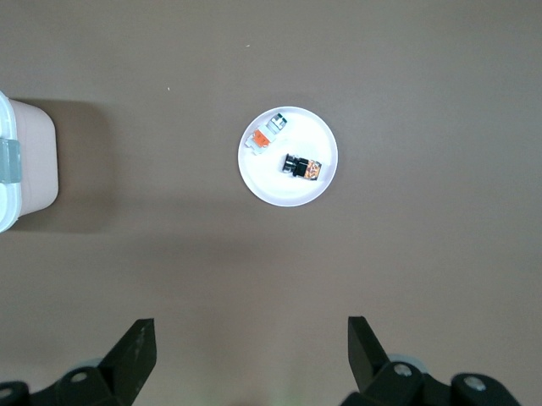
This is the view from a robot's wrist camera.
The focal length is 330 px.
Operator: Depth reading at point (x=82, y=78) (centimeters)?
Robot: 62 cm
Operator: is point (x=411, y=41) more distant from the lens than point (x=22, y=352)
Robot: No
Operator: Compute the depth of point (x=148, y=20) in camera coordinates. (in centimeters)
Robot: 60 cm
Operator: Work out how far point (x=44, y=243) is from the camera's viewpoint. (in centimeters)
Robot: 66 cm
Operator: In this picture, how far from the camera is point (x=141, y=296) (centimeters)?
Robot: 67 cm
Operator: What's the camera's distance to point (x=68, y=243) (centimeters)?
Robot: 66 cm
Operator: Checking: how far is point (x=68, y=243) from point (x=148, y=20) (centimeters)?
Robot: 46 cm
